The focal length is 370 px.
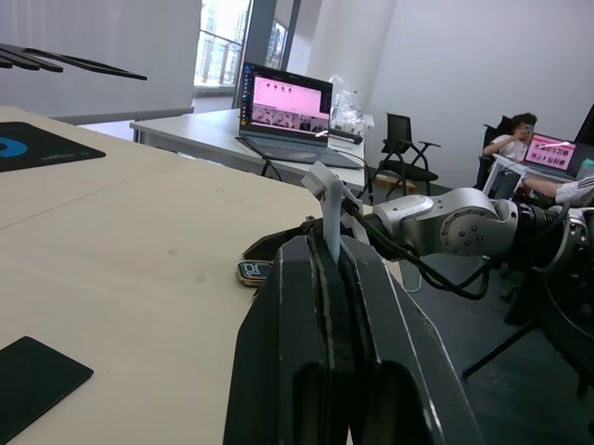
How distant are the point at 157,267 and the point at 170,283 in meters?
0.027

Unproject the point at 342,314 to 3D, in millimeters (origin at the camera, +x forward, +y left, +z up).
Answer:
(66, -9, -16)

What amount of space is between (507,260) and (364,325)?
330 millimetres

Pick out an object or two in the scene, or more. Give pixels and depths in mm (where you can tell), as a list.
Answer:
- pale strap (326, 209): 84 mm
- laptop (283, 103)
- seated person (516, 138)

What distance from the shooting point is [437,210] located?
1.092 ft

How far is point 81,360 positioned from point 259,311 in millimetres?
209

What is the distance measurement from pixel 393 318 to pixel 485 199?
311 mm

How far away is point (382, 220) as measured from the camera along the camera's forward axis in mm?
339

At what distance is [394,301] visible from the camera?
65 millimetres

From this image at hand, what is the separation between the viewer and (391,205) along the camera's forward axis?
0.349m

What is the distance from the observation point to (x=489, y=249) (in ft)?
1.074

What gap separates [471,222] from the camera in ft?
1.052

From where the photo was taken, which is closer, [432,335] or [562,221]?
[432,335]

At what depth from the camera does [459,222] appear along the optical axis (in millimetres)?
323

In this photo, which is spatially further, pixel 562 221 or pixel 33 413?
pixel 562 221

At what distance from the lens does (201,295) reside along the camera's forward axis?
0.307 m

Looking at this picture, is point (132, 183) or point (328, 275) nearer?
point (328, 275)

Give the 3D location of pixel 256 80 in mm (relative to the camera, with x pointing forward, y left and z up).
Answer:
(1173, 119, 464)
